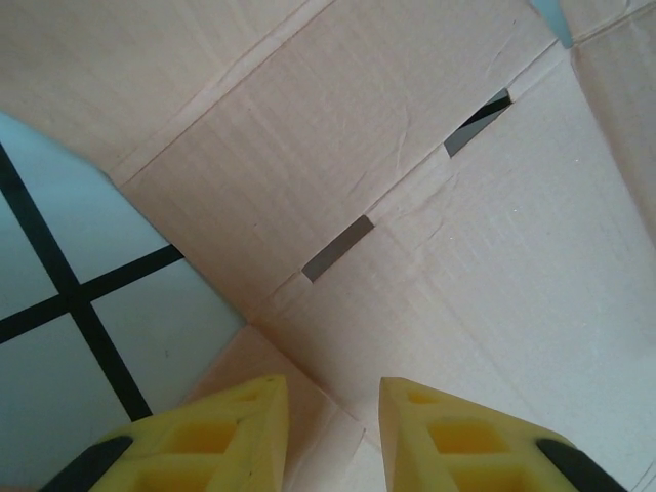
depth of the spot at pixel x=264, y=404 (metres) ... 0.076
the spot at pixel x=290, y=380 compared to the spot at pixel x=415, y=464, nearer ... spot at pixel x=415, y=464
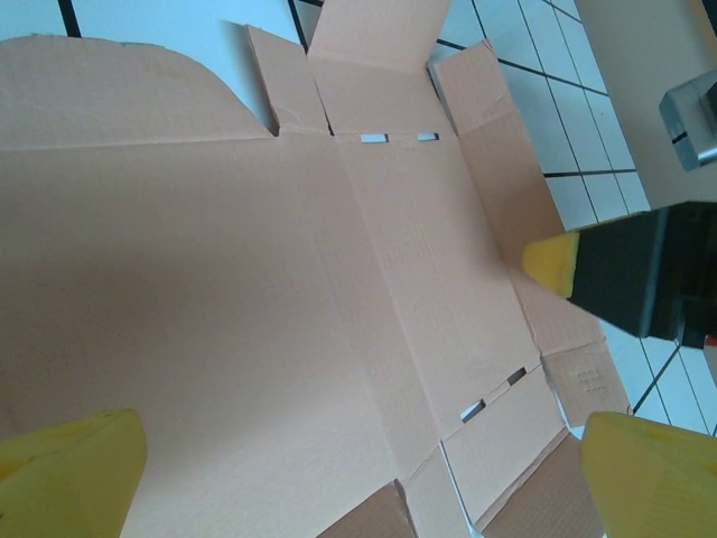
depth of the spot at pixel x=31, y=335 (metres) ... 0.114
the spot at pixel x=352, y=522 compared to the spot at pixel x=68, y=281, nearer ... spot at pixel x=68, y=281
